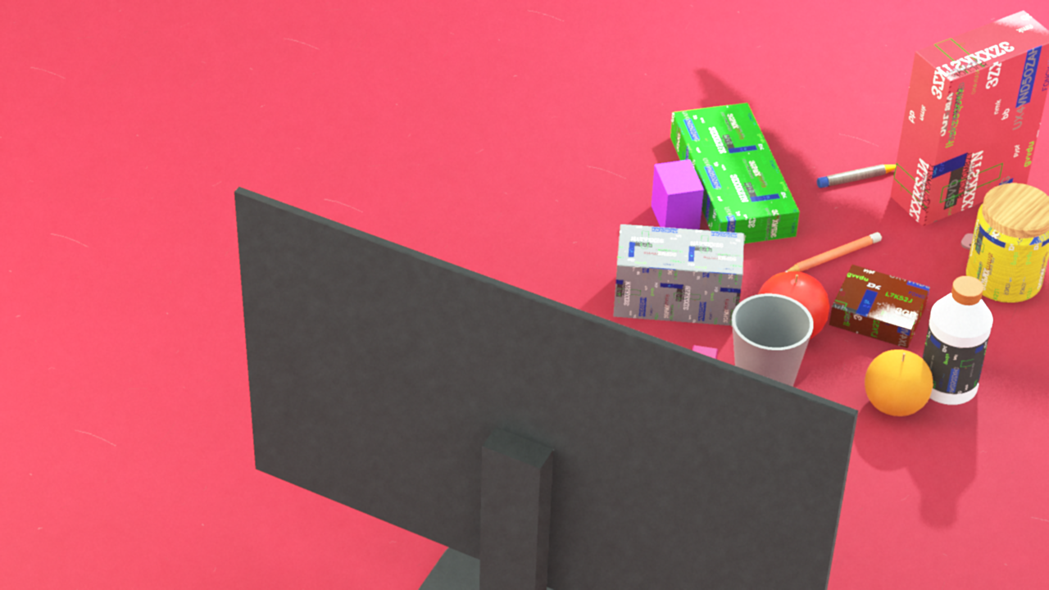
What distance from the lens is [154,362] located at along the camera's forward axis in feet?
8.09

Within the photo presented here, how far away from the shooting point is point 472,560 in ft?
7.44

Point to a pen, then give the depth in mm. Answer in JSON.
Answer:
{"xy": [836, 252], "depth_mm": 2603}

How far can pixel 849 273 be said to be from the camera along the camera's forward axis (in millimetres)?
2550

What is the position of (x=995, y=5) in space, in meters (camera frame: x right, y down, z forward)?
(0.587, -0.361, 2.961)

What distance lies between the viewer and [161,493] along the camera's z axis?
2333 millimetres

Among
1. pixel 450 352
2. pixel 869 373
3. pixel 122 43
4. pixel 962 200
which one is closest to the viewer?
pixel 450 352

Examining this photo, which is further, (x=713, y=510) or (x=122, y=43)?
(x=122, y=43)

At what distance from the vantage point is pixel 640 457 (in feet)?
6.44

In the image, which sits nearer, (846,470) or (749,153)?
(846,470)

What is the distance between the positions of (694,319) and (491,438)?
1.840ft

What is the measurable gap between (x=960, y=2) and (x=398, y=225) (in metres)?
0.81

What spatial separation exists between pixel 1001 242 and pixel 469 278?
0.80 meters

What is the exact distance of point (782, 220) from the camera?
2.61 m

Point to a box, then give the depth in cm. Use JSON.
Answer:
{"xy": [735, 173], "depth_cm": 265.2}

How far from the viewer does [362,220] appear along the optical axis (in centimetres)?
263.6

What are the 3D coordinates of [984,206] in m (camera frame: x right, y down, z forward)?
(0.488, -0.094, 2.516)

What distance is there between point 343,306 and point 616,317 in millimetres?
571

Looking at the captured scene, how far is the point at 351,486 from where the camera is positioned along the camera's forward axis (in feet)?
7.13
